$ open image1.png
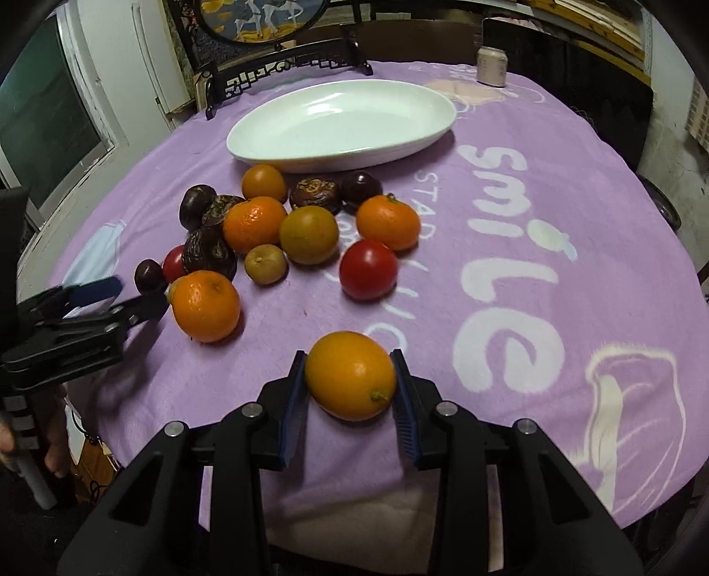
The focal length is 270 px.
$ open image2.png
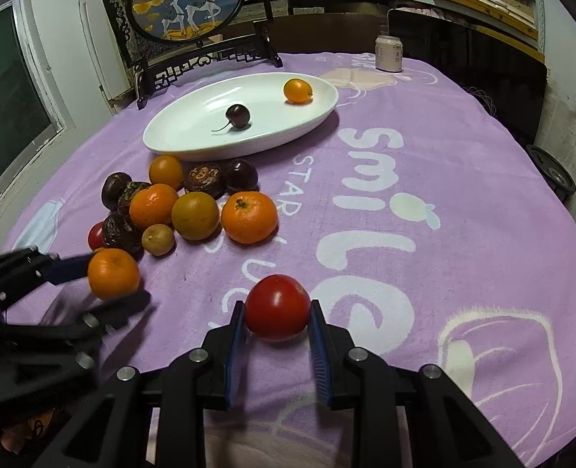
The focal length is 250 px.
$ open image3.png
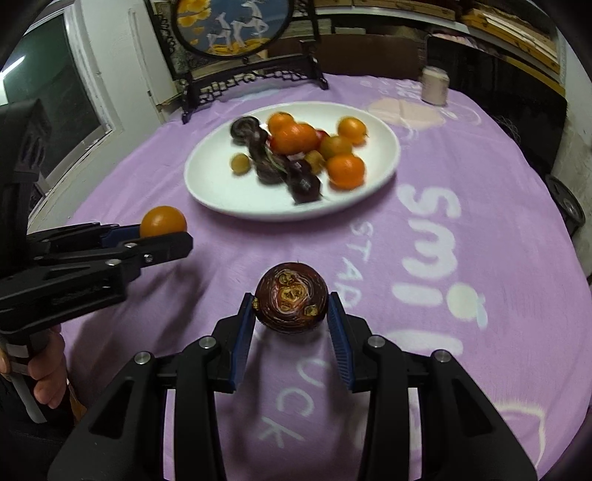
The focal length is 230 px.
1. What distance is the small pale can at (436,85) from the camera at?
approximately 13.3 inches
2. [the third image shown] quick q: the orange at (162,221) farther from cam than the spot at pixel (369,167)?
no
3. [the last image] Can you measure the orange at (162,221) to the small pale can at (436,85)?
approximately 22.0 inches
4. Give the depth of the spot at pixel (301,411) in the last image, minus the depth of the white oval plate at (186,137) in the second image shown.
-7.1 inches
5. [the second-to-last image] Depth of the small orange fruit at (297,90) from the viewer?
approximately 11.6 inches
